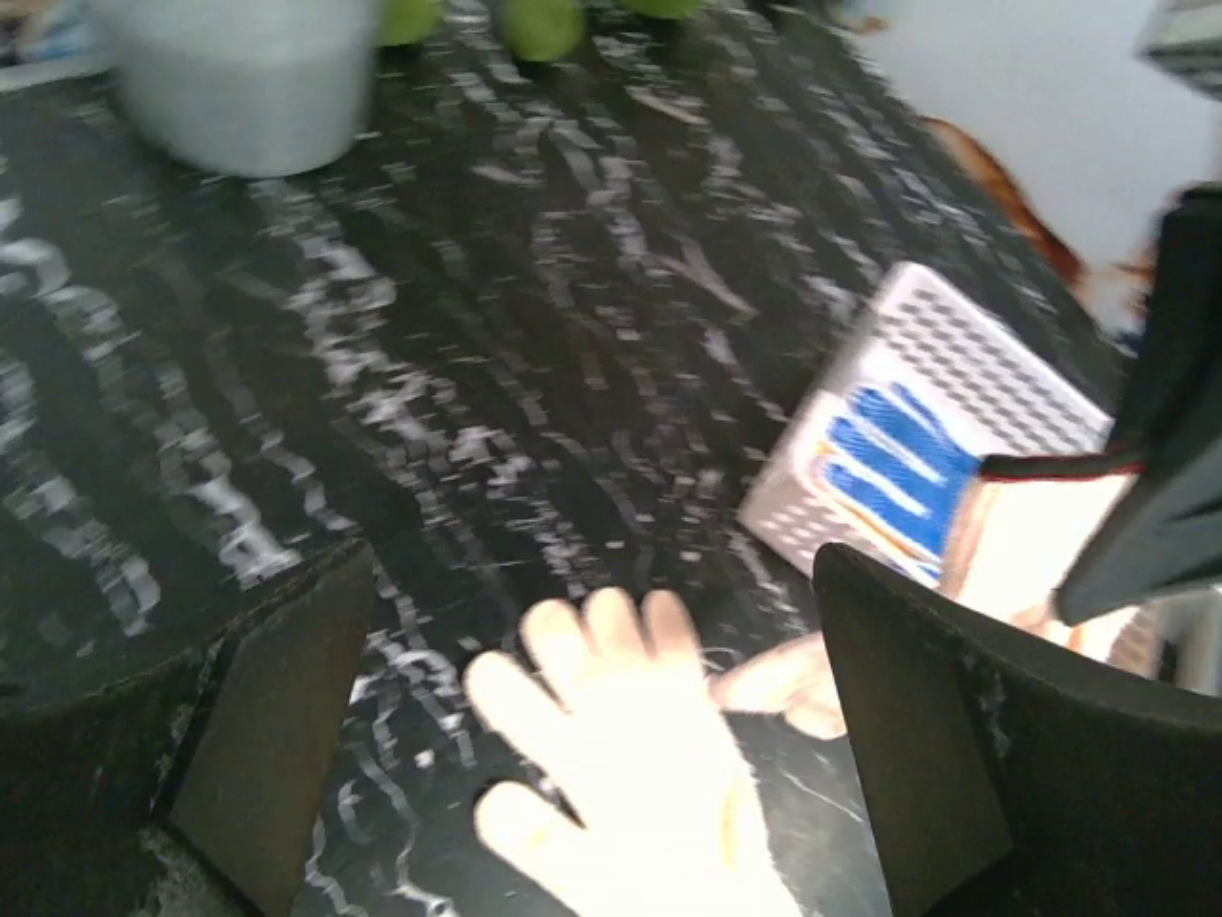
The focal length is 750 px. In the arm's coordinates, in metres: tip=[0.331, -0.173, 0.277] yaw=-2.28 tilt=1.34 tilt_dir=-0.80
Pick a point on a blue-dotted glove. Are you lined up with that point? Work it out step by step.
Blue-dotted glove: at (898, 467)
Spot straight below the gripper: (417, 721)
Error right in the picture ≈ 0.291 m
Error up in the picture ≈ 0.171 m
Picture right, in the arm's axes = (cos(yaw), sin(yaw)) = (cos(-2.28), sin(-2.28)) = (-0.651, -0.759)
Picture up, in the arm's axes = (-sin(yaw), cos(yaw)) = (0.759, -0.651)
Move = error right × picture right + error up × picture up = 0.291 × (-0.651, -0.759) + 0.171 × (0.759, -0.651) = (-0.060, -0.332) m
New position = tip + move = (0.331, -0.173) + (-0.060, -0.332) = (0.271, -0.505) m
Distance to move = √((-0.060)² + (-0.332)²) = 0.337 m
Lined up (within 0.02 m)? 0.337 ≥ 0.02, so no
